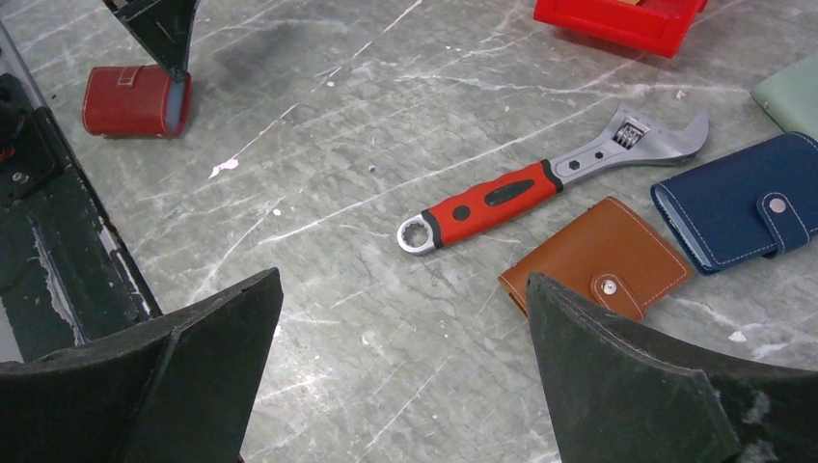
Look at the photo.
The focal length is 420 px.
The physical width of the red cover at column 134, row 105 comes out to 7.2 cm.
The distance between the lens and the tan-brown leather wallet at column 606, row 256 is 28.9 cm.
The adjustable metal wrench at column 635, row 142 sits 32.3 cm from the camera.
